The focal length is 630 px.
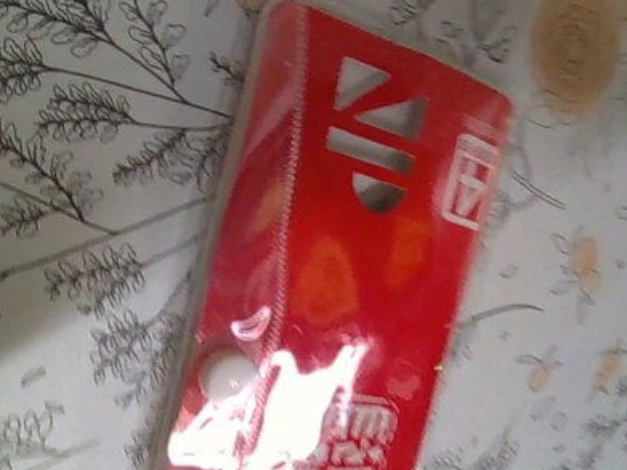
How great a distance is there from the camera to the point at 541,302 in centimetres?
19.8

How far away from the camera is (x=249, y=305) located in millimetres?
134

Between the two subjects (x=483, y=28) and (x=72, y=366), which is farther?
(x=483, y=28)

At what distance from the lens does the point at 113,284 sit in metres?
0.124

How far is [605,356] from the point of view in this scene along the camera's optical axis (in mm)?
222

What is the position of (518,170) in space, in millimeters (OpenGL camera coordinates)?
(59, 18, -184)

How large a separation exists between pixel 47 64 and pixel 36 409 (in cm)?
6.5

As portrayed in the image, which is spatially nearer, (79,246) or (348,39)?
(79,246)

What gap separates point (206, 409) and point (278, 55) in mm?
77

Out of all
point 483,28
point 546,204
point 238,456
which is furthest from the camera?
point 546,204

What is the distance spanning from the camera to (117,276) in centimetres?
12.5

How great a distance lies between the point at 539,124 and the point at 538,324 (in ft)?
0.204

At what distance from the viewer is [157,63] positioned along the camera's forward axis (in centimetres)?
12.4

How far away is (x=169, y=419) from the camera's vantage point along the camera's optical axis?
0.134 meters

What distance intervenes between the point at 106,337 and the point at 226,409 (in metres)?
0.031

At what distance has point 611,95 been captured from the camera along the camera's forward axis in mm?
202

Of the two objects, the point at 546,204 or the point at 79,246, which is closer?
the point at 79,246

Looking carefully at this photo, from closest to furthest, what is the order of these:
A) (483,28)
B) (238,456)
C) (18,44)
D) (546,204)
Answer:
(18,44), (238,456), (483,28), (546,204)

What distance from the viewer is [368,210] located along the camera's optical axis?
5.80 inches

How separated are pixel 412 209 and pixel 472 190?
0.81 inches

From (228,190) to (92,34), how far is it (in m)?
0.039

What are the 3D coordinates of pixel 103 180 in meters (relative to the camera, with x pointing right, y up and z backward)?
(-0.041, 0.010, -0.121)

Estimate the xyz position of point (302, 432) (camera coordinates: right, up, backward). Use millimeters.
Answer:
(-3, -47, -145)
